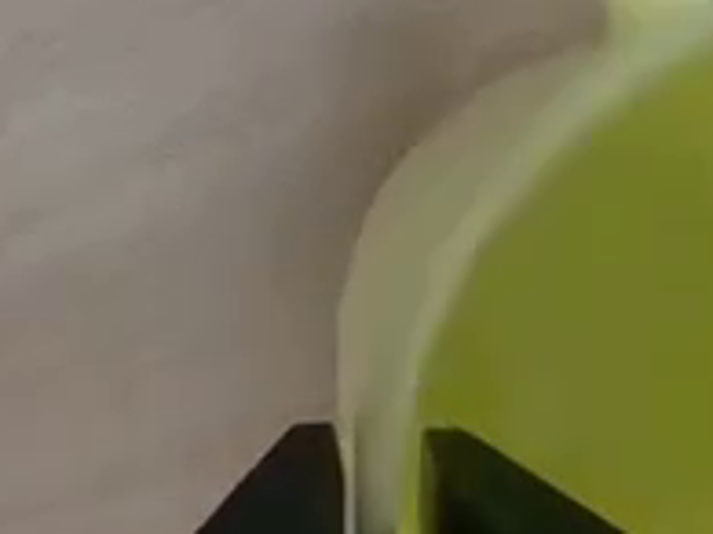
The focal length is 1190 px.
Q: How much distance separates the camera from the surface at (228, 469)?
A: 18.4 centimetres
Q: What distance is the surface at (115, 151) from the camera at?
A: 17.8 centimetres
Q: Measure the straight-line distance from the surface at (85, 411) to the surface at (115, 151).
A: 4.0 centimetres
